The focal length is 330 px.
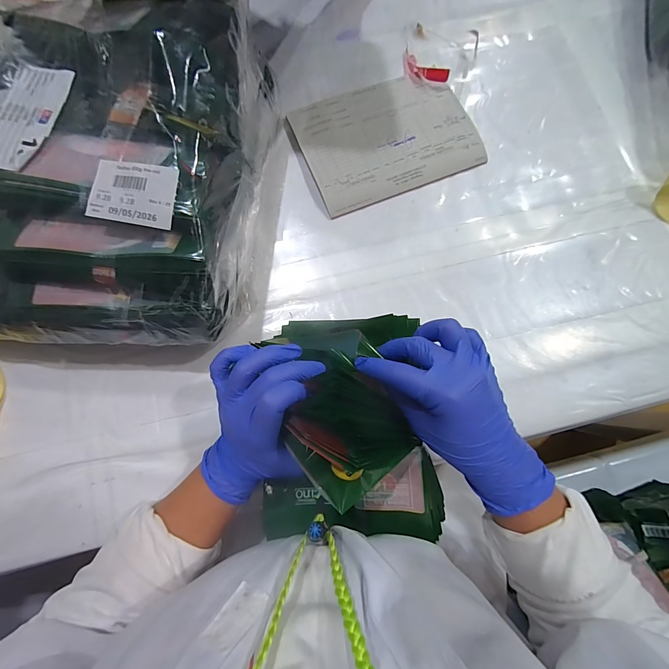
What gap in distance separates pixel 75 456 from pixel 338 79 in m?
0.561

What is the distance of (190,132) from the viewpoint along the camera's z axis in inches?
11.05

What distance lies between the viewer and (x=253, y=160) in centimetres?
34.8

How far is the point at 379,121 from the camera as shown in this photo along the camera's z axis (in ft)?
1.383

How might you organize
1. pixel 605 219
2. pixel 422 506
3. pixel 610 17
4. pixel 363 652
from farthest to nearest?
1. pixel 610 17
2. pixel 605 219
3. pixel 422 506
4. pixel 363 652

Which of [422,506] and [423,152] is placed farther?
[423,152]

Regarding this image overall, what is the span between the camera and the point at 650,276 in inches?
14.87

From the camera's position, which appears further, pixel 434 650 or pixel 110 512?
pixel 110 512

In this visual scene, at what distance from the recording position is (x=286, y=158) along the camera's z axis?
1.388 feet

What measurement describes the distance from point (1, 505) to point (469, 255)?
0.562 m

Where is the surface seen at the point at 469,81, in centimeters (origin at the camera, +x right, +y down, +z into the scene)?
(18.4, -34.6, 44.7)

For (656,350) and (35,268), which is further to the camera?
(656,350)

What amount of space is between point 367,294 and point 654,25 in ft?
1.776

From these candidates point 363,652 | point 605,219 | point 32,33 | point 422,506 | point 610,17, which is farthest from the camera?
point 610,17

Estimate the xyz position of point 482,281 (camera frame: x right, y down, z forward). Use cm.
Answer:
(17.1, -6.1, 37.8)

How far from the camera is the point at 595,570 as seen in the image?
23.0 cm

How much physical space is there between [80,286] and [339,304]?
0.243 meters

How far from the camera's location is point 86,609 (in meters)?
0.249

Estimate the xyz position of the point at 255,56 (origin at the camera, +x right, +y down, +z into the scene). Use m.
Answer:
(-0.090, -0.315, 0.372)

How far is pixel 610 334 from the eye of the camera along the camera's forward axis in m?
0.358

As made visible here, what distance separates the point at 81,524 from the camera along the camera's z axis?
0.327m

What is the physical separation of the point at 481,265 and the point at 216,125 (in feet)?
1.016

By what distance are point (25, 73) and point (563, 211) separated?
572 millimetres
